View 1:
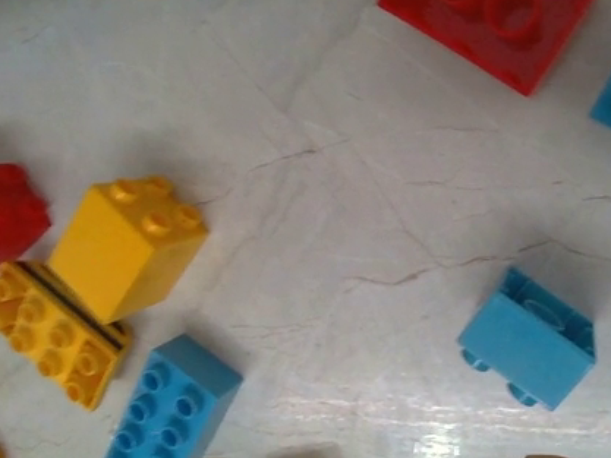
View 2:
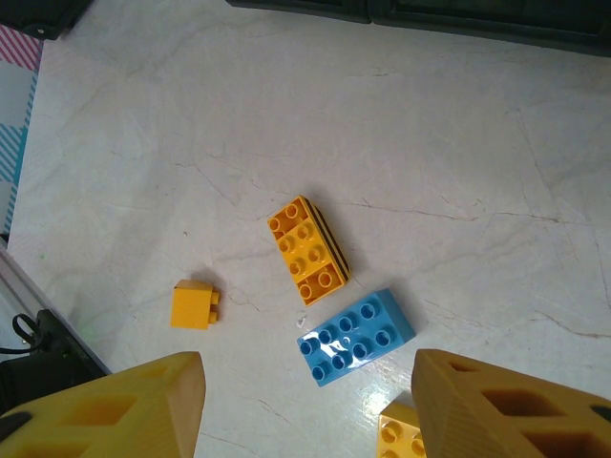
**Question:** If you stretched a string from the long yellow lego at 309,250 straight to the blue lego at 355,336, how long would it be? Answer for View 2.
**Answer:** 5.7cm

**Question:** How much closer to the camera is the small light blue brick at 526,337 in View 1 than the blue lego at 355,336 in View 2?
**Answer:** 6.3cm

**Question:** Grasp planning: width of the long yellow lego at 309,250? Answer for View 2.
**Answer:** 3.5cm

